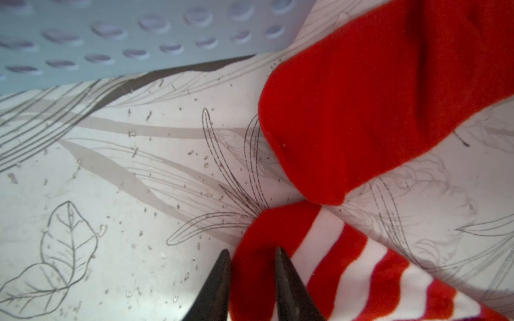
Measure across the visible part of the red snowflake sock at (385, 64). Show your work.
True span ≈ 7.9 cm
Endpoints: (357, 18), (435, 145)
Apparent span = √((435 − 357)² + (145 − 18)²) = 149 px
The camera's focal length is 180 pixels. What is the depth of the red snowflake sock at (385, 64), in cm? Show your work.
Distance from the camera = focal length × true span ÷ apparent span = 180 × 7.9 ÷ 149 = 9.5 cm
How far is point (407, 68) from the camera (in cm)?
9.8
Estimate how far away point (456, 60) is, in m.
0.096
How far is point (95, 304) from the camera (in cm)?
9.8
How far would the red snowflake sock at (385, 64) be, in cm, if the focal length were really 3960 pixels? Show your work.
Distance from the camera = focal length × true span ÷ apparent span = 3960 × 7.9 ÷ 149 = 210.0 cm
